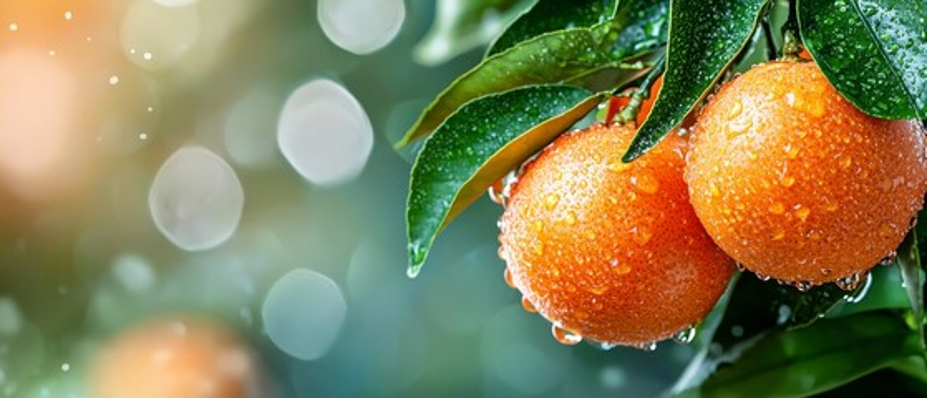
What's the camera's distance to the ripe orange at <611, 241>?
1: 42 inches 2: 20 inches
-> 2
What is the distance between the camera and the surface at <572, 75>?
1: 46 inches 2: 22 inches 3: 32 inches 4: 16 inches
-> 2
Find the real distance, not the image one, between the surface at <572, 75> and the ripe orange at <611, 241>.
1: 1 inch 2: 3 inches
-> 2
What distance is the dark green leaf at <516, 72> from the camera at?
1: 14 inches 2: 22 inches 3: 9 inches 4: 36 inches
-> 2
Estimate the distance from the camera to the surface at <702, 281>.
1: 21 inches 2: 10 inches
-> 1
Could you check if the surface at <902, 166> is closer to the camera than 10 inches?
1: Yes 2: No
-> 2
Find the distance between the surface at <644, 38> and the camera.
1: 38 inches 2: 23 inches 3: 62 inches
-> 2
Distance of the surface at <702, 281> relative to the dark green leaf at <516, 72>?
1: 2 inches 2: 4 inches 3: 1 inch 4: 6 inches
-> 2
